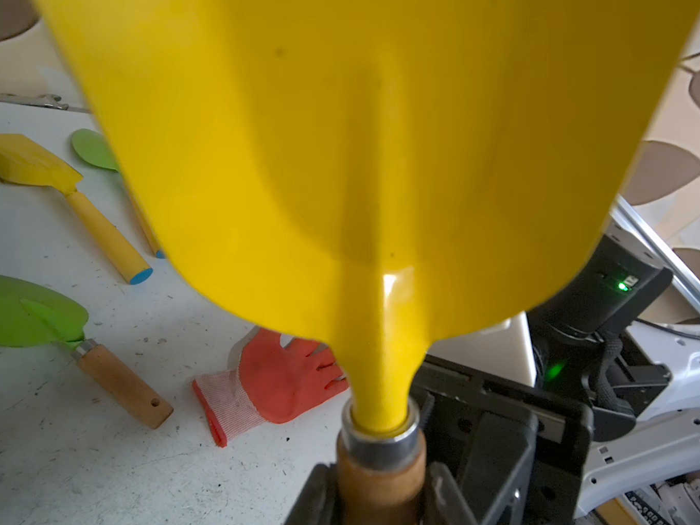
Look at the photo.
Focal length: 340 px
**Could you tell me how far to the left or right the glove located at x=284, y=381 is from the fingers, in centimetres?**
11.4 centimetres left

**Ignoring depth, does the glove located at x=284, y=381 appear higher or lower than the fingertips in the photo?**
higher

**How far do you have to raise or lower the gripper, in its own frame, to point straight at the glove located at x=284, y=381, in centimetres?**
18.9 centimetres down

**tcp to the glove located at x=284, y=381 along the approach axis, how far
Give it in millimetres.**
254 millimetres

